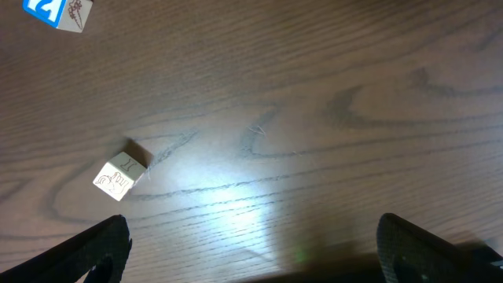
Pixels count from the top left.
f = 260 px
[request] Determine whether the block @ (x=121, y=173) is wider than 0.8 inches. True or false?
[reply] true
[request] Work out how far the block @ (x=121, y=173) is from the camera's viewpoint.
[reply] about 9.2 inches
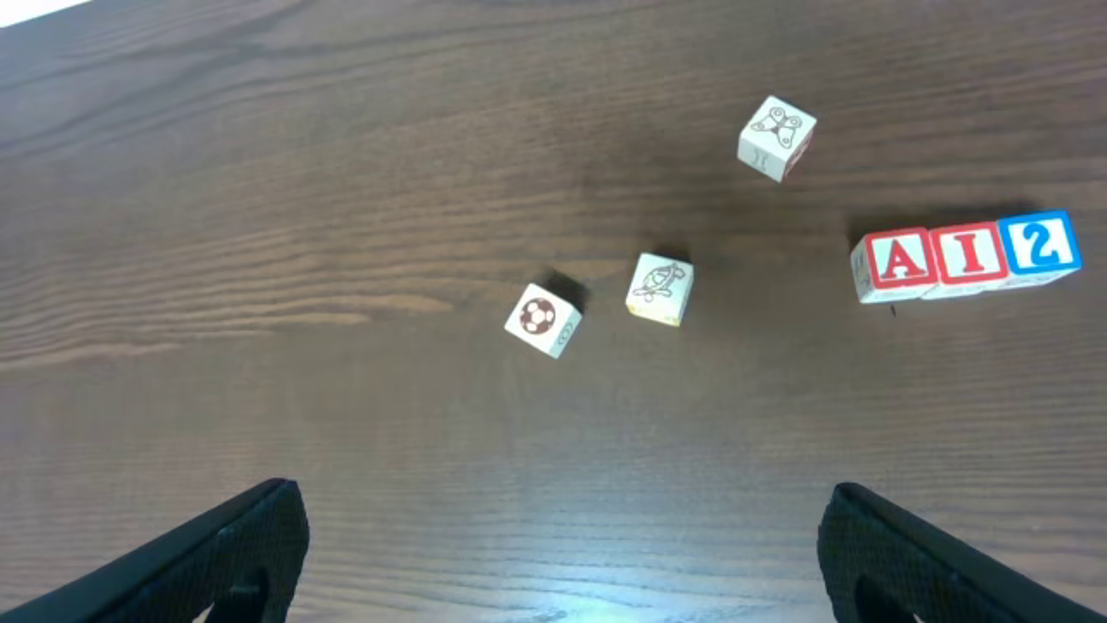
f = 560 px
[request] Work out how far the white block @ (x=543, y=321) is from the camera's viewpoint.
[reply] about 12.4 inches
